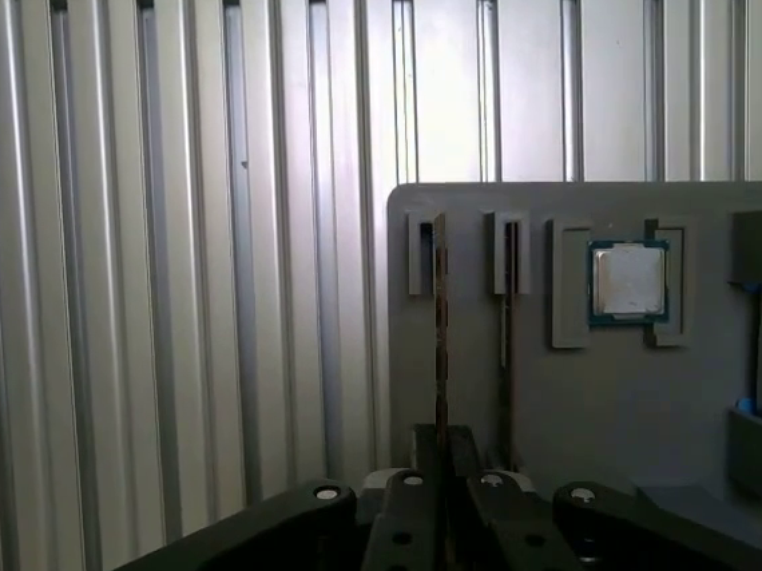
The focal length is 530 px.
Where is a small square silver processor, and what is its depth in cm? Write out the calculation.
Position in the image: (630, 272)
Opposite edges: (628, 242), (628, 318)
Apparent size = 318 − 242 = 76 px
Actual size ≈ 3.4 cm
Distance from the camera = focal length × actual size ÷ apparent size = 530 × 3.4 ÷ 76 = 23.7 cm
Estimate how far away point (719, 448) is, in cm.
24.9
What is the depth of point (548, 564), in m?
0.080
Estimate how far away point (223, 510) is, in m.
0.254
